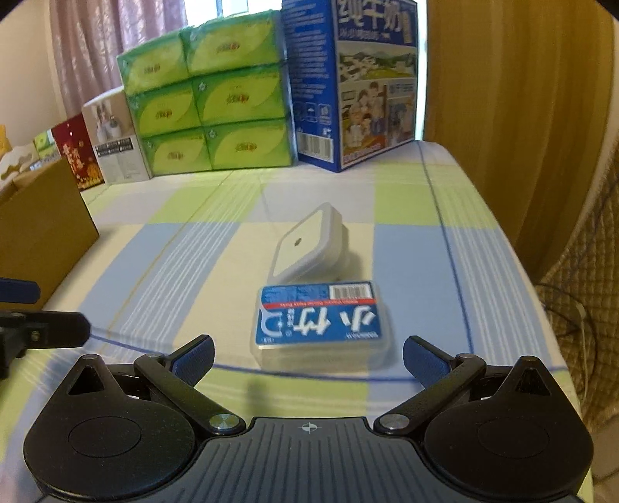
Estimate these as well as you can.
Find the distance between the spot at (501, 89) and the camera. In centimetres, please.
39.6cm.
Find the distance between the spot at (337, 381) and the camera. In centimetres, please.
17.1cm.
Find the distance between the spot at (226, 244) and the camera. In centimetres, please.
29.1cm.
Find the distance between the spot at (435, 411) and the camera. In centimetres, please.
5.8cm.
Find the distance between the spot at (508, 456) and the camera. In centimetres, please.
3.6cm.
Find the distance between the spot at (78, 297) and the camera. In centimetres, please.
24.4cm.
